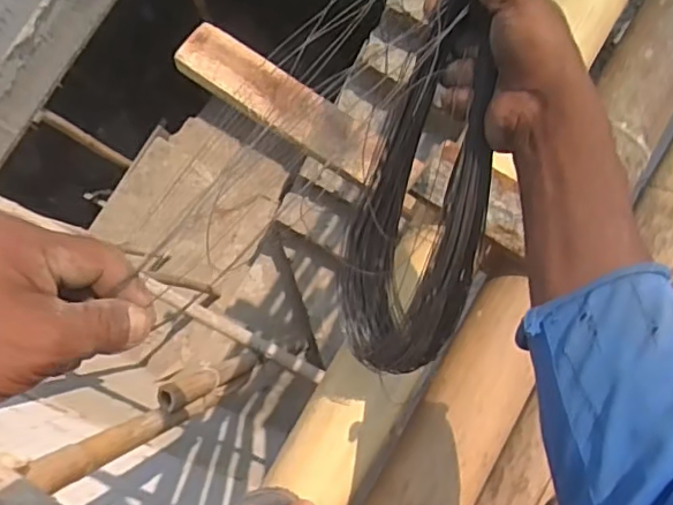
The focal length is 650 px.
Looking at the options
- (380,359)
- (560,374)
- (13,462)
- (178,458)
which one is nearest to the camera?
(560,374)

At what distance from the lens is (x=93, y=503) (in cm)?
207.4

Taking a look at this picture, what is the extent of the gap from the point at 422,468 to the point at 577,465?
256 mm

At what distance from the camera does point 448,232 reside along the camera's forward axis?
424mm

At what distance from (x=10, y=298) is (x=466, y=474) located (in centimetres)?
40.0

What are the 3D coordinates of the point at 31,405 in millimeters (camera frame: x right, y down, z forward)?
(-1207, 607, 2677)

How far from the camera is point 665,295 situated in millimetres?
316

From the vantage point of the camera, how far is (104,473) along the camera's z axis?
2.28m

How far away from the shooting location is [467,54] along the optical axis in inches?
16.06

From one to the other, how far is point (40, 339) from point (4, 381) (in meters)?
0.02

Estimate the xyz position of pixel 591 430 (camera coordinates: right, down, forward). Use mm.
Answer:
(124, 86, 308)

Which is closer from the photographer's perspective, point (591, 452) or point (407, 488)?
point (591, 452)

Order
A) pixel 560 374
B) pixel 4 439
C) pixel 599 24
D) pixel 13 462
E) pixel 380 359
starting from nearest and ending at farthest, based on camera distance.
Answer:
pixel 560 374, pixel 380 359, pixel 599 24, pixel 13 462, pixel 4 439

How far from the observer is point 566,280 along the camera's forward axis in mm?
338

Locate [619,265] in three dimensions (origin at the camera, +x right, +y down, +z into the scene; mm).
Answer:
(146, 7, 325)

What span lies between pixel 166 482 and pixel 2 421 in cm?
64.1

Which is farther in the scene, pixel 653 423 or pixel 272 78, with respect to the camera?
pixel 272 78

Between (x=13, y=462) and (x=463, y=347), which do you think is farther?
(x=13, y=462)

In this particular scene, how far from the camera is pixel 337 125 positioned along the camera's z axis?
64.9cm

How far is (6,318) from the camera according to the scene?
26.7cm

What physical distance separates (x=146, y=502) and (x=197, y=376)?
83.3 centimetres

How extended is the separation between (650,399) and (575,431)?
1.59 inches

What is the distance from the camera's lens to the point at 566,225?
34.8cm
